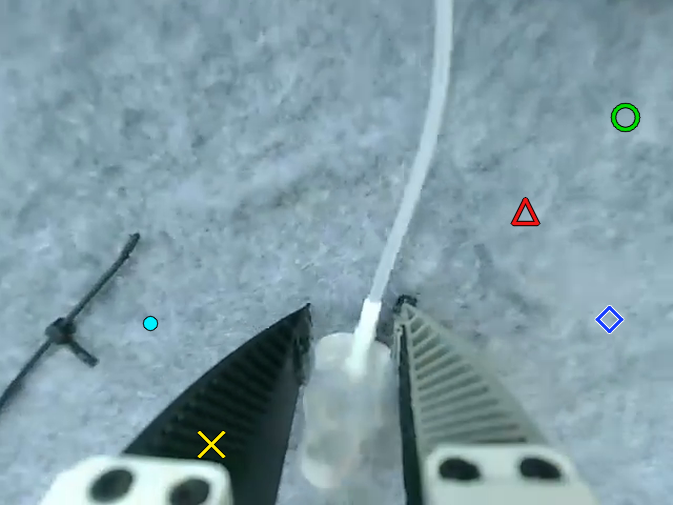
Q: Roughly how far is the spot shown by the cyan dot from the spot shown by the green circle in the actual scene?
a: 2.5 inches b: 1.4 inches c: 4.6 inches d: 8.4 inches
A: c
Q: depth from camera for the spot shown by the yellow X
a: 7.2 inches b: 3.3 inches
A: b
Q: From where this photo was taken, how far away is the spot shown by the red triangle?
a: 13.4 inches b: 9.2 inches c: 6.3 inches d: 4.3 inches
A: d
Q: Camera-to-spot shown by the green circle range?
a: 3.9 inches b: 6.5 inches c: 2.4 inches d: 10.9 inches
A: a
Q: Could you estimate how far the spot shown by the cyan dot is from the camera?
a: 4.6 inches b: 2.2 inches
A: a
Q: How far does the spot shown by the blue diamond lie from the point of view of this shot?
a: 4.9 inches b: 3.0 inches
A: a
